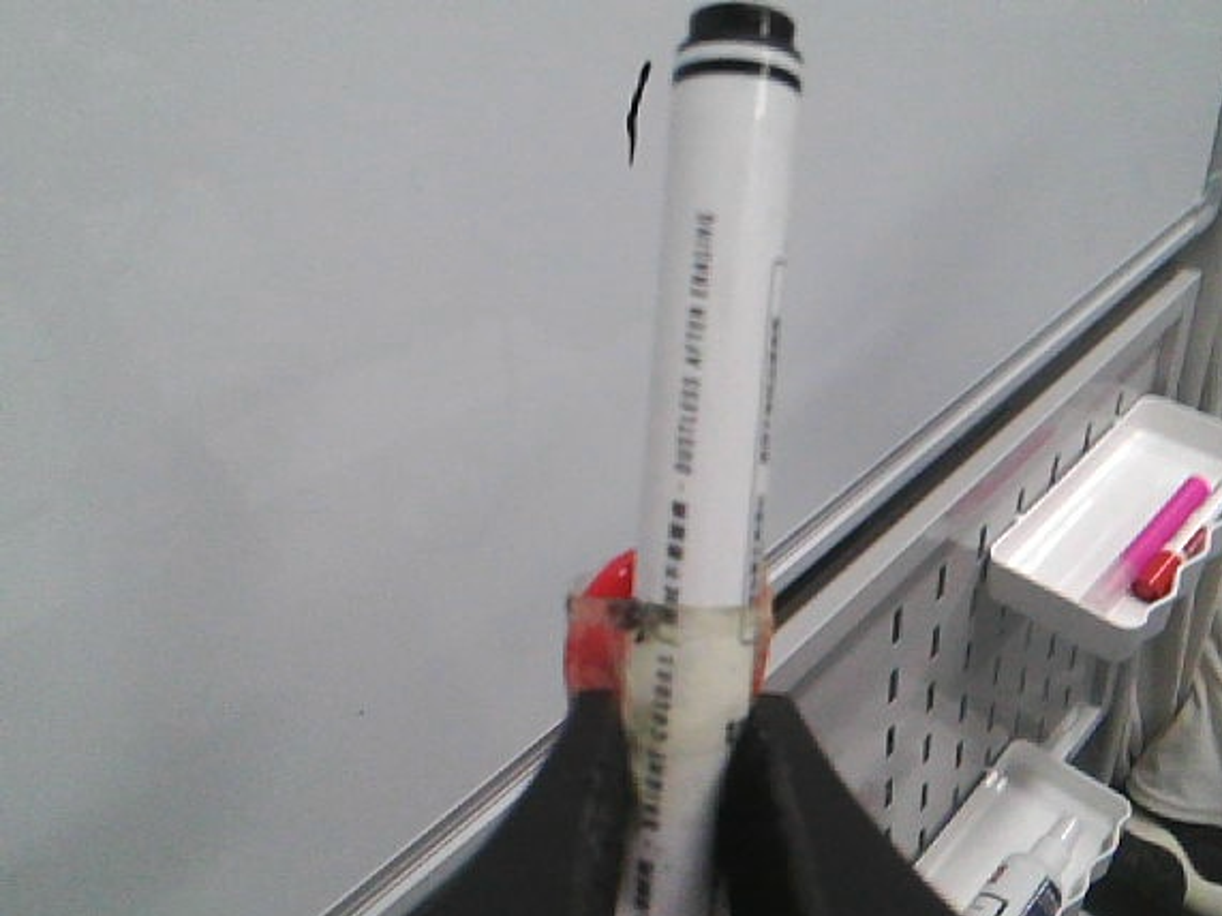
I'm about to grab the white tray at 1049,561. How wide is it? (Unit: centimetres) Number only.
9.1
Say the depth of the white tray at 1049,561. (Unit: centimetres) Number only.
57.2
